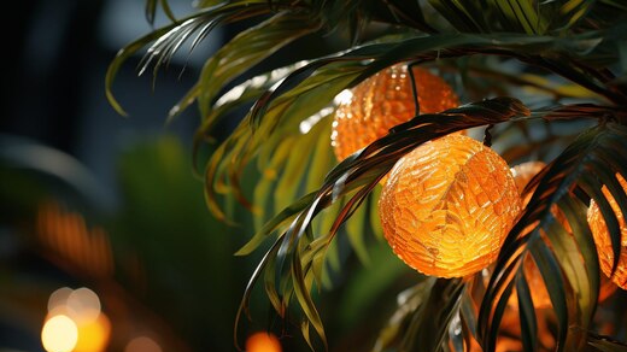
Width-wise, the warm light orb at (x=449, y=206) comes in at 4.1 inches.
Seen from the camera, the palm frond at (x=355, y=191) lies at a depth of 39.0 inches.
